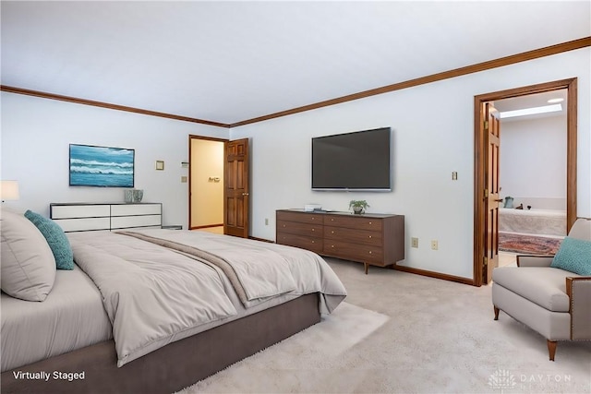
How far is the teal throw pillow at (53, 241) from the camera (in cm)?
191.3
